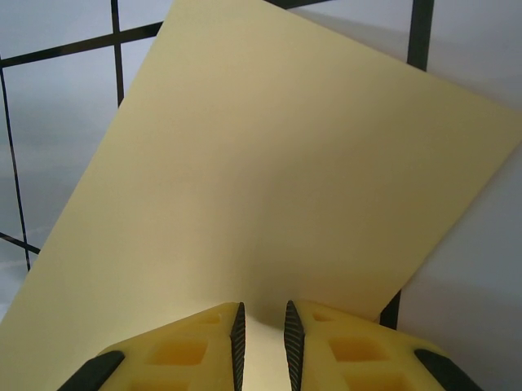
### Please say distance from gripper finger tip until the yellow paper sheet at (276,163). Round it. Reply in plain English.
That's about 4 cm.

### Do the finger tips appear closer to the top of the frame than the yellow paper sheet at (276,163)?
No.

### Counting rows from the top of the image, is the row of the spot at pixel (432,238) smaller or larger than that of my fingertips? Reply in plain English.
The row number is smaller for the spot at pixel (432,238).

